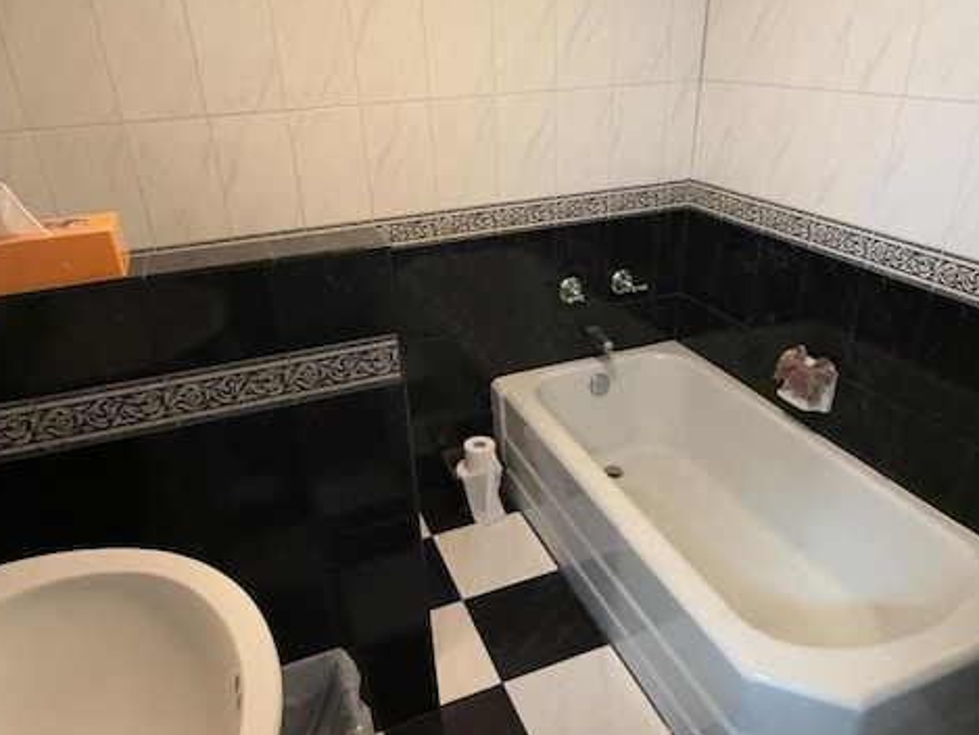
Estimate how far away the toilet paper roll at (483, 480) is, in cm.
214.8
